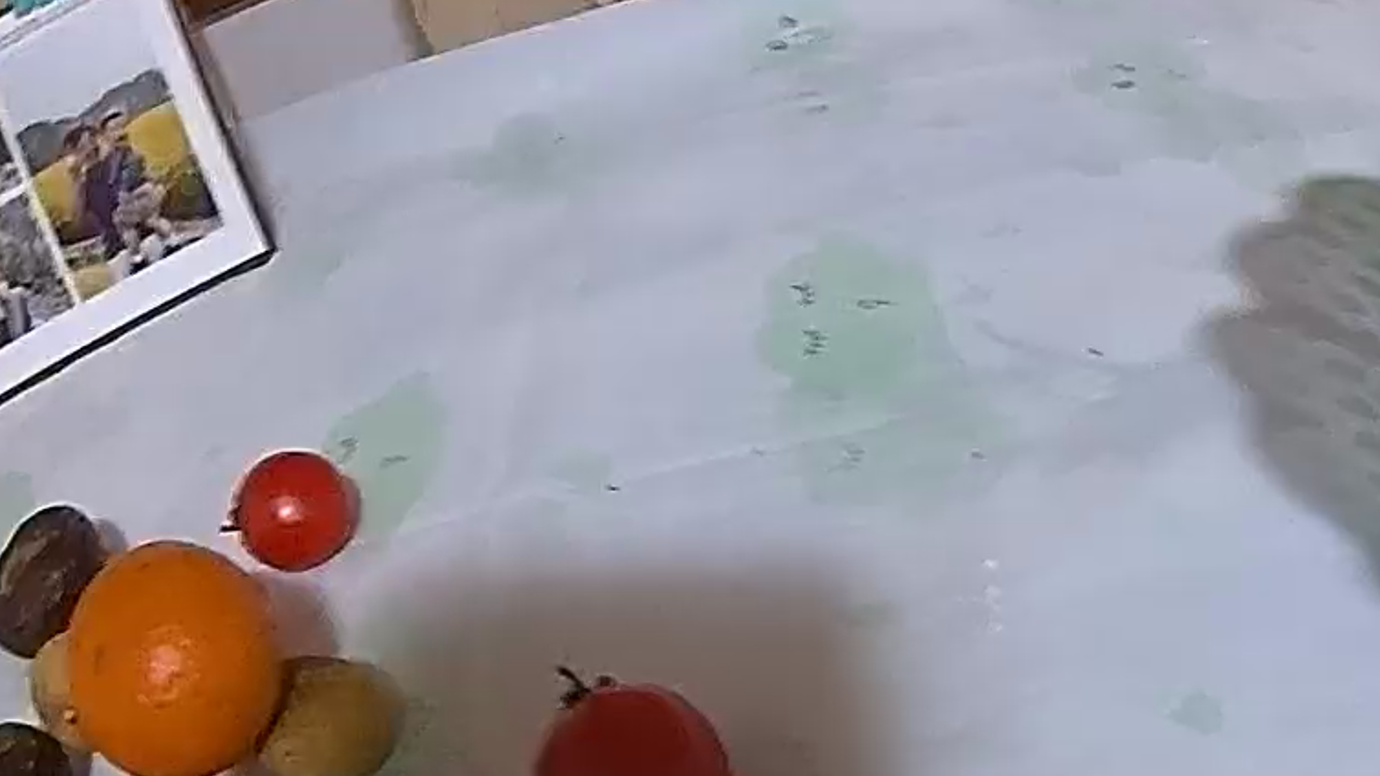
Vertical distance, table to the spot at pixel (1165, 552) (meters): 0.00
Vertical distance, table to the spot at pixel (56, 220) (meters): 0.05
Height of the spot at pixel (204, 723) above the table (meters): 0.04
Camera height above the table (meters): 0.14
